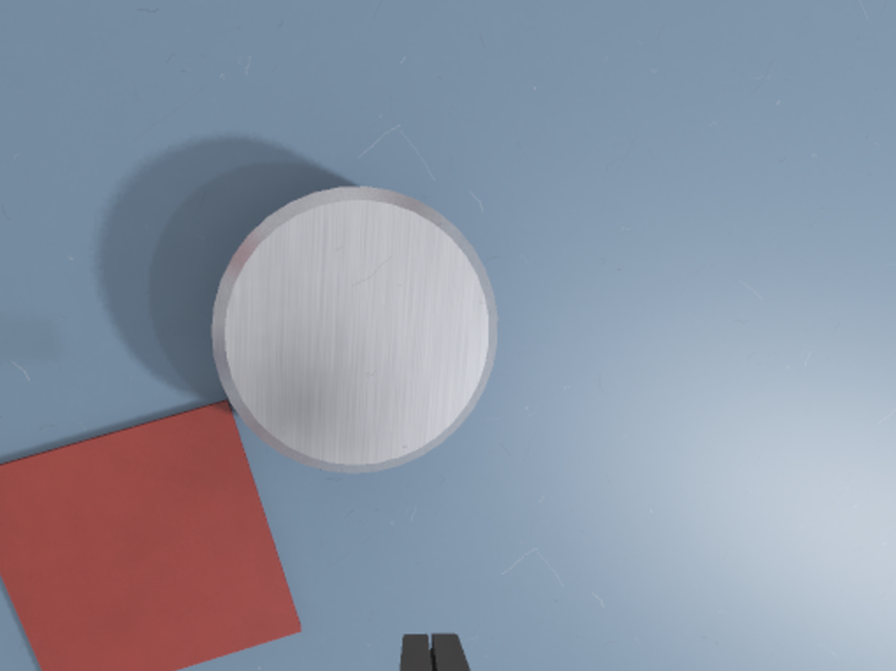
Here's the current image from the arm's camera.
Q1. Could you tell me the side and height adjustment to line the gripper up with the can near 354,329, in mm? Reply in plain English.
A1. Slide 13 mm to the left and 20 mm up.

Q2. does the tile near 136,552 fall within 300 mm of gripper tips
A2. yes

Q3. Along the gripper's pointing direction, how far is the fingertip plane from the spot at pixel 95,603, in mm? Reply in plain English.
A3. Around 98 mm forward.

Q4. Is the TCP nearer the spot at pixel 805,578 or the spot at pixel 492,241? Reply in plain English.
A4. The closer one is the spot at pixel 492,241.

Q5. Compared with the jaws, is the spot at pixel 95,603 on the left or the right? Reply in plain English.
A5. Pretty sure it's left.

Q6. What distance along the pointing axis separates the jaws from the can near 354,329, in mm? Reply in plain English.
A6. About 101 mm along the axis.

